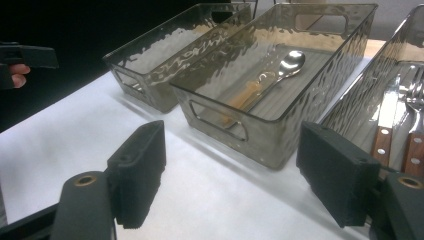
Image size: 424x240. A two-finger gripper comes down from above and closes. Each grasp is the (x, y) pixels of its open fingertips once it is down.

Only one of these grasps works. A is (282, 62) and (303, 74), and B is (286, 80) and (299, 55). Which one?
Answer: A

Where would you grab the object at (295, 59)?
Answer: [[278, 61], [308, 74]]

